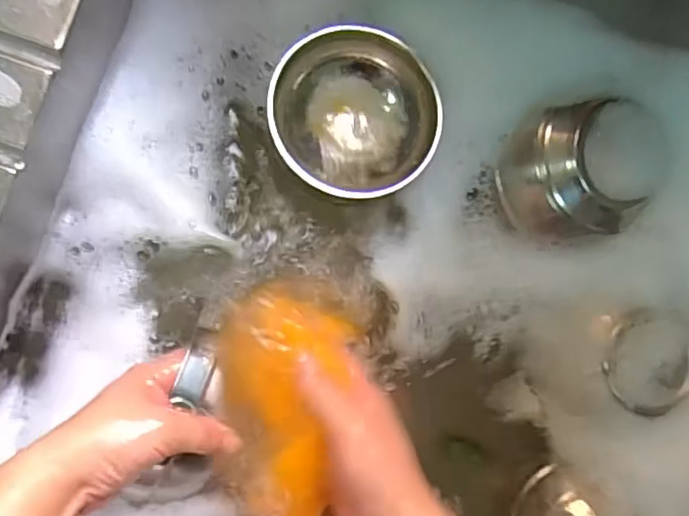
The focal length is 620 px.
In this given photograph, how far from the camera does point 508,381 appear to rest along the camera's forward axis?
1.606 ft

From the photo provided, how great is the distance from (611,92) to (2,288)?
1.408 ft

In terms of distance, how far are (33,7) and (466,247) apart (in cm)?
32.4

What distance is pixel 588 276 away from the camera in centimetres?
46.2

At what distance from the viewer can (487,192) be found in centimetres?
47.5

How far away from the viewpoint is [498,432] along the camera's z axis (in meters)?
0.472

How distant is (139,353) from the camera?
0.418 metres

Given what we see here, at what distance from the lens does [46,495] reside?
31.1 cm

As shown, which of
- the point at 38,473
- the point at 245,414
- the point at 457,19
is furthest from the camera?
the point at 457,19

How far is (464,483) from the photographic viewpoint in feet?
1.544

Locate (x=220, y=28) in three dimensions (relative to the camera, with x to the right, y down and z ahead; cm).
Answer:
(-8.8, -16.3, 43.6)

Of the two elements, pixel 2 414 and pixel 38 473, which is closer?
pixel 38 473

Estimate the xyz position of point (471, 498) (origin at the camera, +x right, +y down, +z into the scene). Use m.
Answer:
(0.097, 0.184, 0.470)

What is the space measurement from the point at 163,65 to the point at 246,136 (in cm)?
7.4

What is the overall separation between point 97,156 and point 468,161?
0.868 feet

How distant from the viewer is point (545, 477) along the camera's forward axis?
18.90 inches

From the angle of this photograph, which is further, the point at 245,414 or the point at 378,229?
the point at 378,229

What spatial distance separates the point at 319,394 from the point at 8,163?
209mm

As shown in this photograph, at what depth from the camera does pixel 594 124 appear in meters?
0.436

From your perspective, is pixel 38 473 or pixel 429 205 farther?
pixel 429 205

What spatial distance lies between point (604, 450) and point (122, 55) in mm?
444

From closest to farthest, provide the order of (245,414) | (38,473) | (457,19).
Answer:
(38,473), (245,414), (457,19)

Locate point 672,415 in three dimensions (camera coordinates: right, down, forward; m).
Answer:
(0.244, 0.117, 0.457)
